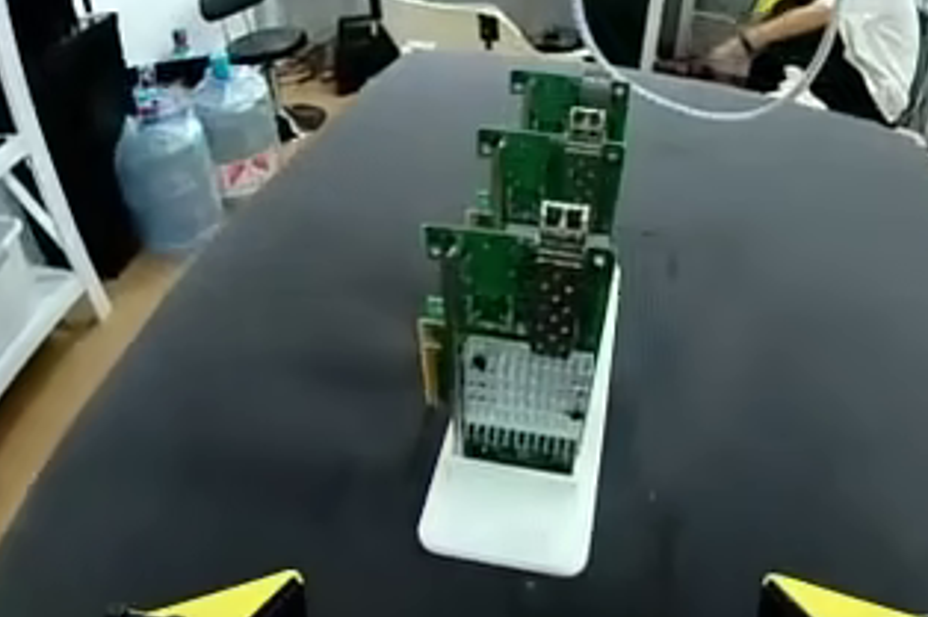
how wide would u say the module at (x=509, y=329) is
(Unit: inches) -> 2.3 inches
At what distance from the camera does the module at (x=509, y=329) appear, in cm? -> 22.1 centimeters
